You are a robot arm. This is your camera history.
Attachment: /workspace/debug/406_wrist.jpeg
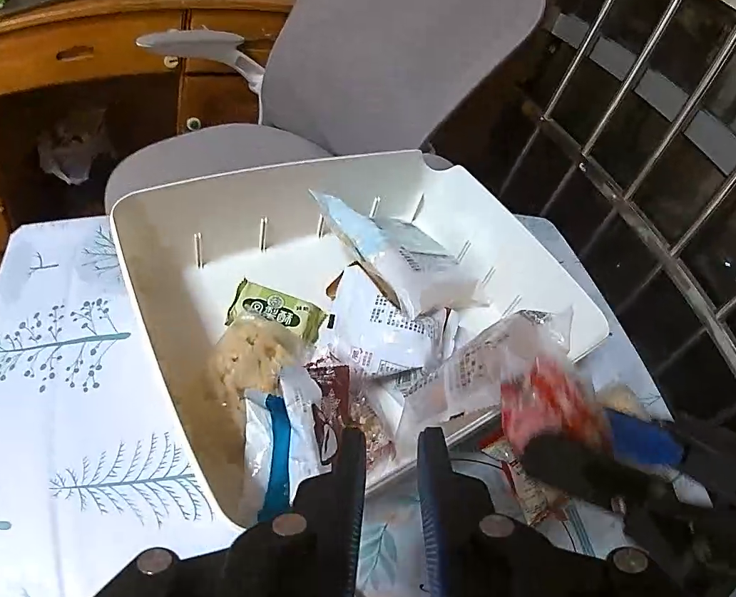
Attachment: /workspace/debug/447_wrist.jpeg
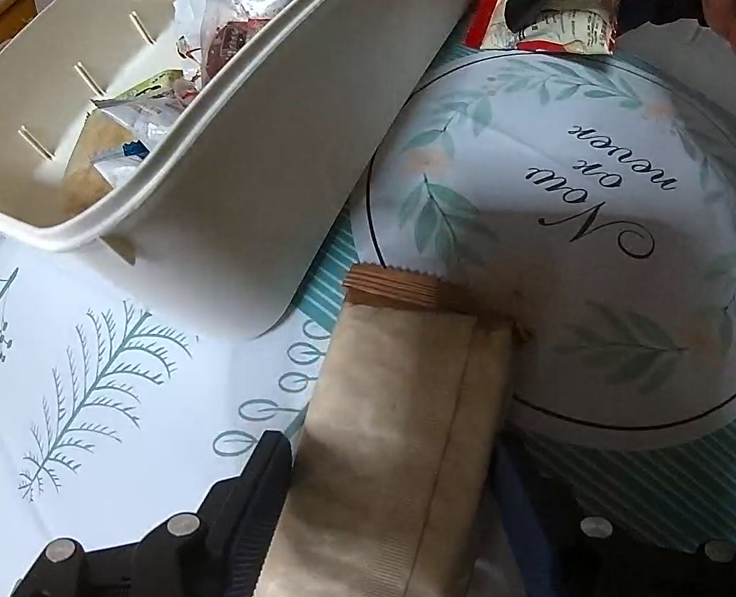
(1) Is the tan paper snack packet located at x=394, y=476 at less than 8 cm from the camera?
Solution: no
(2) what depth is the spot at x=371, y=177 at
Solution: I'd say 17.4 cm.
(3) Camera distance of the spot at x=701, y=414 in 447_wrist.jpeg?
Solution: That's 11.5 cm.
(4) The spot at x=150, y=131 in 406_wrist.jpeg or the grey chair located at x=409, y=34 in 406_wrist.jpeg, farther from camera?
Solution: The spot at x=150, y=131 in 406_wrist.jpeg.
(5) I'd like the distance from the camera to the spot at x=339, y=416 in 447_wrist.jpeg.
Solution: That's 11.6 cm.
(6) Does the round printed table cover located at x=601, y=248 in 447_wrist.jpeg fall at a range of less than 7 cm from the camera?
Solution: no
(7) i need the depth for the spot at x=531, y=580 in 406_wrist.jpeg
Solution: Looks like 6.0 cm.
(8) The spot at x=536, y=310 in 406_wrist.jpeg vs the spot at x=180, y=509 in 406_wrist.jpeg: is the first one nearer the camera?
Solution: no
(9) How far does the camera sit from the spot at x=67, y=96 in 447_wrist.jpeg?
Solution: The camera is 22.6 cm from the spot at x=67, y=96 in 447_wrist.jpeg.
